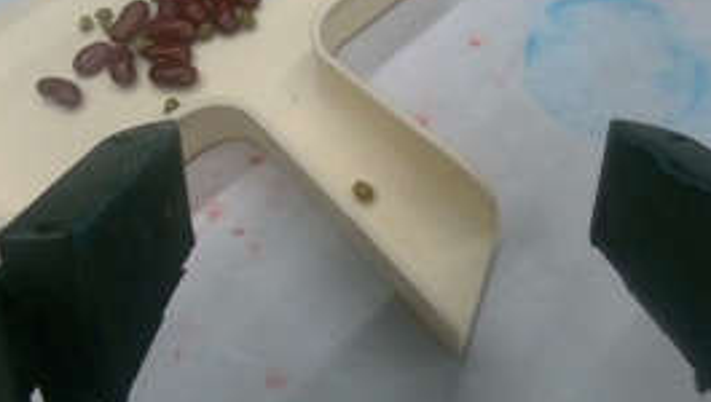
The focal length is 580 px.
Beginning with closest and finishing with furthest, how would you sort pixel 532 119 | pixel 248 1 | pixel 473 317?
pixel 473 317
pixel 532 119
pixel 248 1

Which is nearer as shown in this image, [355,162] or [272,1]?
[355,162]

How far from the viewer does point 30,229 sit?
0.071 meters

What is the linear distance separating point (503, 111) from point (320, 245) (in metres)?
0.060

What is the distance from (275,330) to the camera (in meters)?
0.137

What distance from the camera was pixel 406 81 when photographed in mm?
163

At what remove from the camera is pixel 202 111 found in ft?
0.509

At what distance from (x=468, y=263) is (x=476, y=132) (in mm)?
37

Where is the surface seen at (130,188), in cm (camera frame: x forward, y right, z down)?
(8.3, -3.2, -0.2)

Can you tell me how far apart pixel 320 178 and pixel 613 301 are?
0.072m

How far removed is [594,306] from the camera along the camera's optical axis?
0.420ft

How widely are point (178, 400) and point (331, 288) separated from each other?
0.043 meters

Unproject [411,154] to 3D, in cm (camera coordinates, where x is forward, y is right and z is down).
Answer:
(15.2, 1.5, -1.2)

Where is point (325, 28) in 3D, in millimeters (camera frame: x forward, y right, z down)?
(164, -8, -49)

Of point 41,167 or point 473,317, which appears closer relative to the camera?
point 473,317

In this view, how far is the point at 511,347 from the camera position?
0.127 metres

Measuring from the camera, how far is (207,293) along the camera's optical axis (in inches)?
5.66

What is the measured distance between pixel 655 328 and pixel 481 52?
0.085 m

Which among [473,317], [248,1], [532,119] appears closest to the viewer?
[473,317]

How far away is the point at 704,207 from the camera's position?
0.075 m

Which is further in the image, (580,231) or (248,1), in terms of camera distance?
(248,1)

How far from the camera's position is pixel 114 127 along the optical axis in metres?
0.171

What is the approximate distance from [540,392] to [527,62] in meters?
0.087
